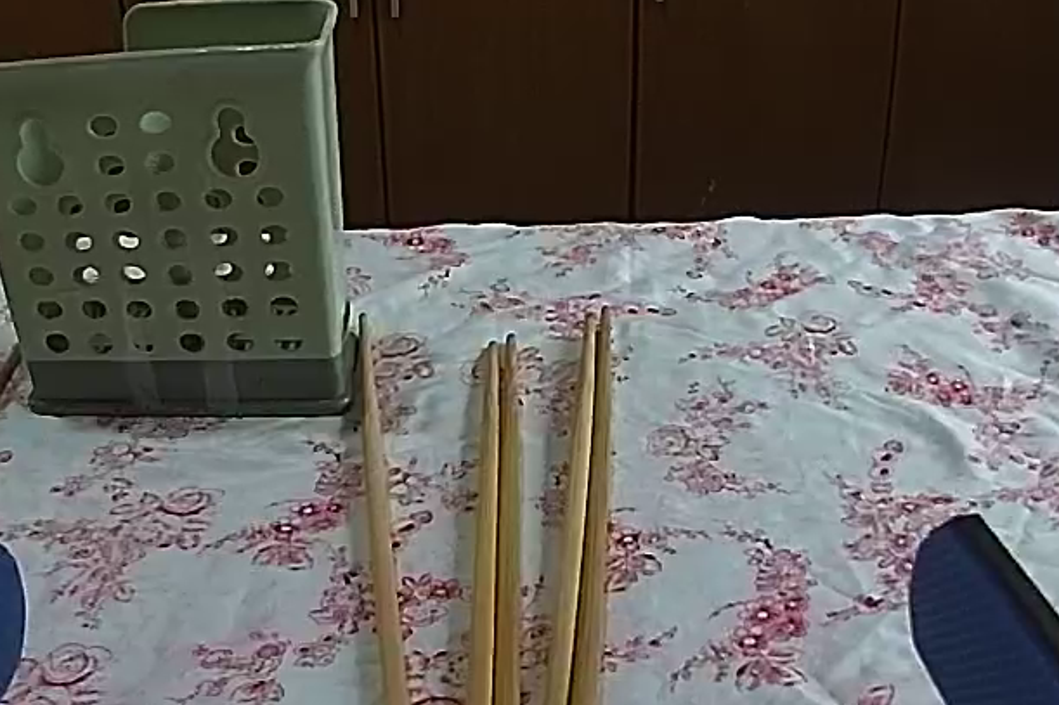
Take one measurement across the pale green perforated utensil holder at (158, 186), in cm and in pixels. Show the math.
Real span ≈ 15.1 cm
Edge pixels: (139, 5), (160, 413)
Span in the image = √((160 - 139)² + (413 - 5)²) = 409 px
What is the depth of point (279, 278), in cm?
36.3
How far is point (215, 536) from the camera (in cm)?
32.3
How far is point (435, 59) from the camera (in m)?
1.51
